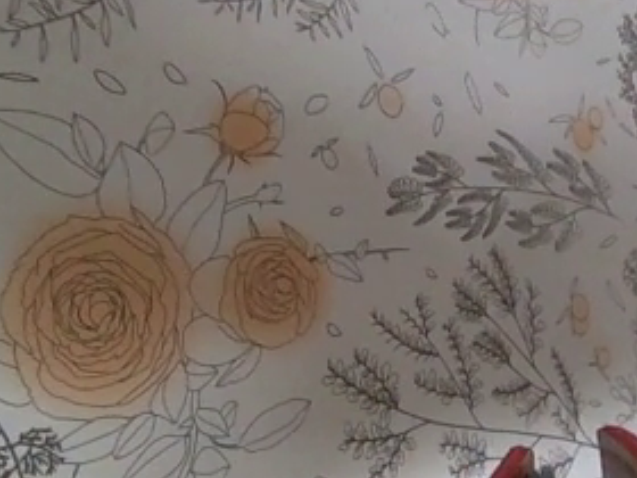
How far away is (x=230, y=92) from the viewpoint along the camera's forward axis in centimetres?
21.1

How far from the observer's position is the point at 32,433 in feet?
0.580

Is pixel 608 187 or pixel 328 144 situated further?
pixel 608 187

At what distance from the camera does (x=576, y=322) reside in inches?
11.15

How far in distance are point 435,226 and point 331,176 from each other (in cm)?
3.8

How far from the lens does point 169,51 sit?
0.666 feet

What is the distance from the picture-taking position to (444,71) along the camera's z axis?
258mm

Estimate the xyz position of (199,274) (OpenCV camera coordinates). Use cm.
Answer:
(-2.6, 0.8, 20.2)

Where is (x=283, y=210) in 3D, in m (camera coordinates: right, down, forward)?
(-0.008, -0.007, 0.217)

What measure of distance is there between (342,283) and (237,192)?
0.120 ft

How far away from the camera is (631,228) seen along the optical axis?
12.19 inches

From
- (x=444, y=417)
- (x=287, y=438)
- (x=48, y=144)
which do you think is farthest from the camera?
(x=444, y=417)

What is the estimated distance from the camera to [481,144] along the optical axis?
0.264 meters

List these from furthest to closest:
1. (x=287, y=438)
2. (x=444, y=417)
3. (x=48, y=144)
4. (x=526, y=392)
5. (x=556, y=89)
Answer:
(x=556, y=89) → (x=526, y=392) → (x=444, y=417) → (x=287, y=438) → (x=48, y=144)

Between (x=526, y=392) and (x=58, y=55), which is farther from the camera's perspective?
(x=526, y=392)

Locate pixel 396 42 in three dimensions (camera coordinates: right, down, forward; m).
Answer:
(0.022, -0.055, 0.247)

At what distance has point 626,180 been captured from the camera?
31.1 cm

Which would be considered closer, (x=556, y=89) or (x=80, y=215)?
(x=80, y=215)

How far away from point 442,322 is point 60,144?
0.371 ft

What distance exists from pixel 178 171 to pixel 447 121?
0.292 feet

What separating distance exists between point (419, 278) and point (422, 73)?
0.059 metres

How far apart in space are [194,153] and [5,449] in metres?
0.071

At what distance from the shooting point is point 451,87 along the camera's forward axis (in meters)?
0.258
